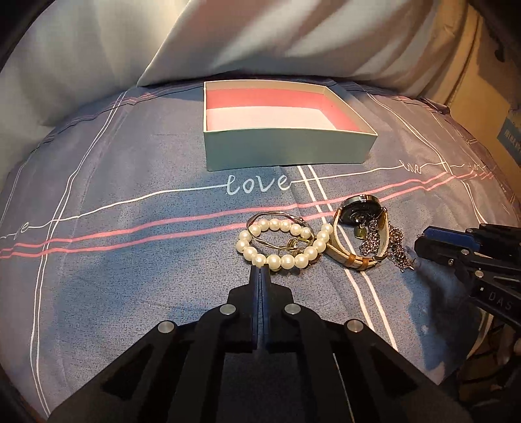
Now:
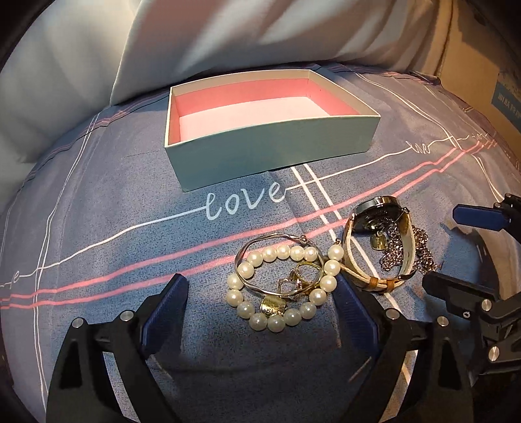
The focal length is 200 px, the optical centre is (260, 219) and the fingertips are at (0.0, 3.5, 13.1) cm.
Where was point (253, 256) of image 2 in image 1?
[262, 222]
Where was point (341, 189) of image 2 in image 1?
[335, 189]
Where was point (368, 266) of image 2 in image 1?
[349, 248]
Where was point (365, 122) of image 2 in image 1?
[364, 138]
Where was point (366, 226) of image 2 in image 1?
[351, 218]
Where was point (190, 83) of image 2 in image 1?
[222, 81]
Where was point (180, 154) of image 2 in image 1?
[215, 139]
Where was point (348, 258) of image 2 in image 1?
[334, 238]
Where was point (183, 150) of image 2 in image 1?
[218, 137]
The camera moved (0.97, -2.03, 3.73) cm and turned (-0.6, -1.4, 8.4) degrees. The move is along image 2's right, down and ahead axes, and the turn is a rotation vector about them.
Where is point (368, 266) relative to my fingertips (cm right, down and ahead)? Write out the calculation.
Match in image 1: (349, 248)
Lens distortion: too large to triangulate
Estimated depth ~ 11.9 cm
Right of the camera ~ 7.3 cm
Down from the camera ~ 3.3 cm
Offset = (right, down, depth) - fingertips = (7.3, 3.3, 11.9) - (0.0, 3.5, 13.1) = (7.3, -0.2, -1.2) cm
Would closing now pinch that exact spot? no
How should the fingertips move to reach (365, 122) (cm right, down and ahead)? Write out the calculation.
Match in image 1: (364, 138)
Lens distortion: too large to triangulate
Estimated depth ~ 15.4 cm
Right of the camera ~ 10.0 cm
Down from the camera ~ -9.2 cm
Offset = (right, down, depth) - fingertips = (10.0, -9.2, 15.4) - (0.0, 3.5, 13.1) = (10.0, -12.7, 2.3) cm
Would closing now pinch that exact spot? no
